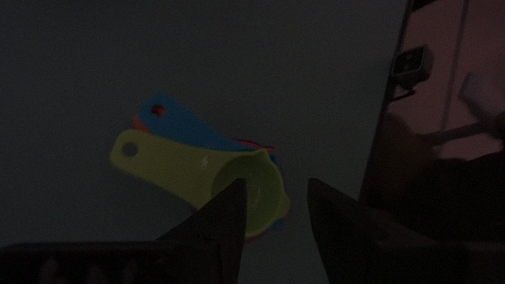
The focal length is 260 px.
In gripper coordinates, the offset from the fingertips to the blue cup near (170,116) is 7.0 cm left, 1.2 cm up and 8.1 cm forward.
